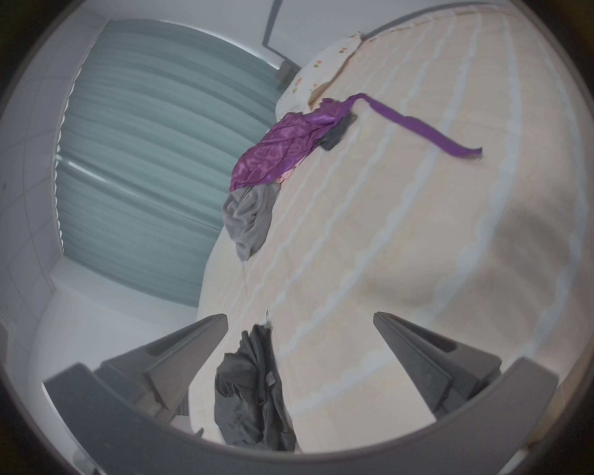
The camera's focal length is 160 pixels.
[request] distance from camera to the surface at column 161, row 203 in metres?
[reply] roughly 1.334m
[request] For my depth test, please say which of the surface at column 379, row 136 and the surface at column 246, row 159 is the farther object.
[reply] the surface at column 246, row 159
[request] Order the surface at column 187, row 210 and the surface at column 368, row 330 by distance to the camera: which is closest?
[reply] the surface at column 368, row 330
